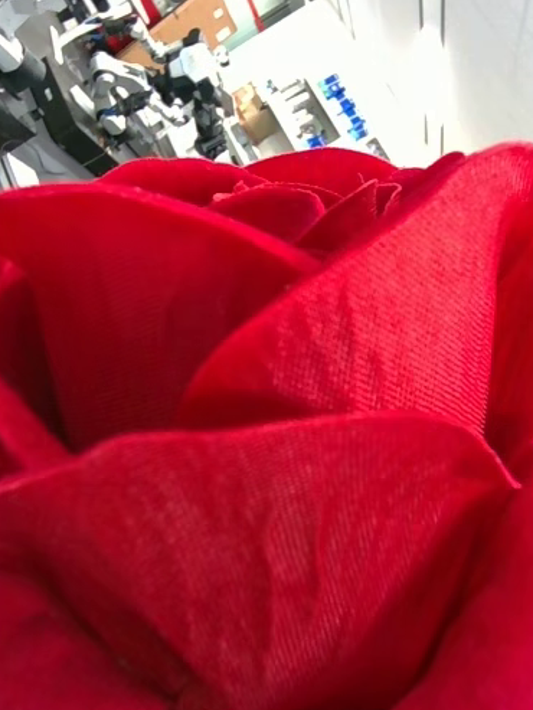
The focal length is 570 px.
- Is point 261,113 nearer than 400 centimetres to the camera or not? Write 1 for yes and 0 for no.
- 0
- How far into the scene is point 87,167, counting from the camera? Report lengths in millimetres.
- ~3733 millimetres
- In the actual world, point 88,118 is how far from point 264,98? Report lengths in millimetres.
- ~3174 millimetres
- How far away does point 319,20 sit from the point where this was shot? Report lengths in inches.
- ~249.9 inches
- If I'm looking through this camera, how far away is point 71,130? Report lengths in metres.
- ~3.386 metres
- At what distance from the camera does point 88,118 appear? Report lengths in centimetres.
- ~372.8 centimetres
